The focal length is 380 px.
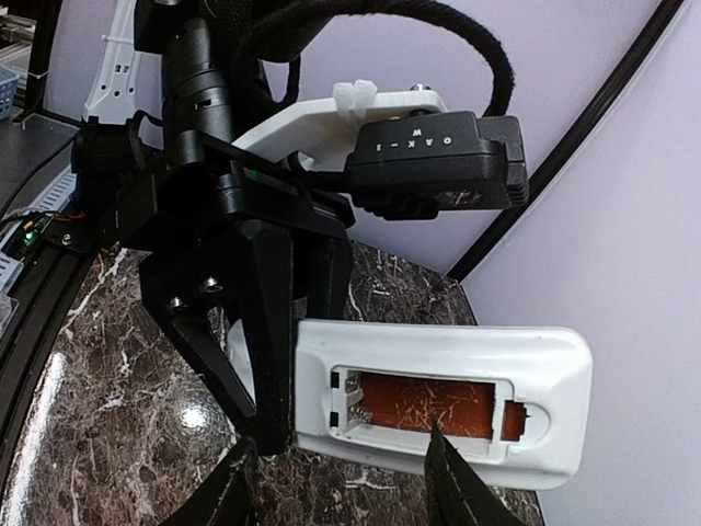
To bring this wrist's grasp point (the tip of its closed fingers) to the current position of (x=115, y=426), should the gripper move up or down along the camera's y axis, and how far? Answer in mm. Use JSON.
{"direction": "down", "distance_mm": 104}

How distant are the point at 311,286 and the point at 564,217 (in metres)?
0.72

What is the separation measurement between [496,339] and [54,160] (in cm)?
65.2

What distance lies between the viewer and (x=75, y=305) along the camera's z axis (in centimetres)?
34.9

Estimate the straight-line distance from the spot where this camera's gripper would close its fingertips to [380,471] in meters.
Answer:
0.37

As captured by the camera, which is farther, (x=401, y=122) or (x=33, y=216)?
(x=33, y=216)

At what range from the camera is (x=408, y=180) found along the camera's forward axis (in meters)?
0.10

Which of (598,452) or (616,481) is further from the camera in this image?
(598,452)

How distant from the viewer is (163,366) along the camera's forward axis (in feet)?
1.20

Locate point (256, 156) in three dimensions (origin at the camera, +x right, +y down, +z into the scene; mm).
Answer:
(-29, -38, 125)

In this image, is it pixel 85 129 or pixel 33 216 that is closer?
pixel 85 129

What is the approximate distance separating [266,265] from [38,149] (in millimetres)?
622

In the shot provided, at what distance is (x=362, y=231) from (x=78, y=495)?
26.74 inches

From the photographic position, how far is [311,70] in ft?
1.85

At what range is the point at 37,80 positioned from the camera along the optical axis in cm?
46.7

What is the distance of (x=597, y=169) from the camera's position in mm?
623

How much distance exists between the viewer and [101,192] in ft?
1.37

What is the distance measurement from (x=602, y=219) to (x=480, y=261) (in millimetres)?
330

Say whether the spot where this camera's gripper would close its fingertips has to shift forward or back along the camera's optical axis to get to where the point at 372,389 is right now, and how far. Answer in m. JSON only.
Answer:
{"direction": "forward", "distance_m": 0.019}

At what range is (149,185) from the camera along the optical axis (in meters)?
0.11

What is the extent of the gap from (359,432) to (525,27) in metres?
0.72

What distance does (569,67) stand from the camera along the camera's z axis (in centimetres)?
58.6

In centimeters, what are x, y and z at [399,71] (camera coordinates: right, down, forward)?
(10.1, -32.9, 58.2)

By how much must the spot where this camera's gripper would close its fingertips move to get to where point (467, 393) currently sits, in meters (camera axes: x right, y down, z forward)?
(0.035, -0.015, 0.003)

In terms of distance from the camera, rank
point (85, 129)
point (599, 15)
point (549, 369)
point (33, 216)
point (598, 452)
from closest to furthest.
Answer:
point (549, 369) → point (85, 129) → point (33, 216) → point (598, 452) → point (599, 15)

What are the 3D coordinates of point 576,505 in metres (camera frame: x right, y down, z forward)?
(0.381, 0.390, 0.434)

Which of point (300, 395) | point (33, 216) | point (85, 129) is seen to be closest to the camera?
point (300, 395)
